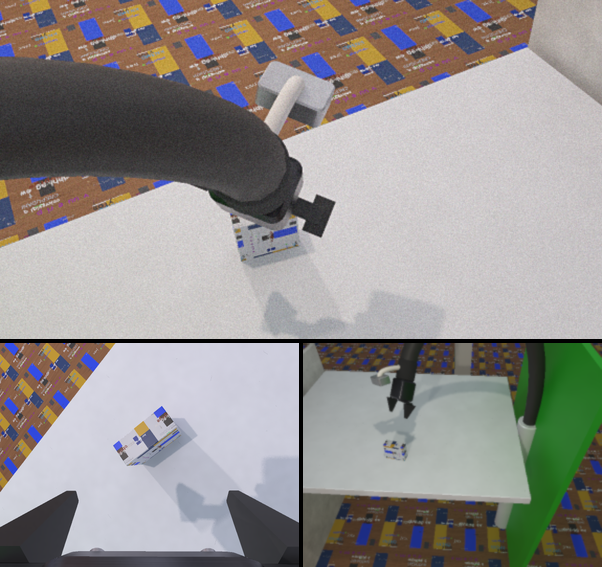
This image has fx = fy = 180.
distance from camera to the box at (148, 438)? 195 mm
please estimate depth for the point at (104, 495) 273 mm
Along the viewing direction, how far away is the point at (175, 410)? 247 mm
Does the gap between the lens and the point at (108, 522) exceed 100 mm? yes
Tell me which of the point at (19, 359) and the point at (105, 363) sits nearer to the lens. the point at (105, 363)
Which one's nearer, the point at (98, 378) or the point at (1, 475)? the point at (98, 378)
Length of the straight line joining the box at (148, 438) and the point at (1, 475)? 1547 mm
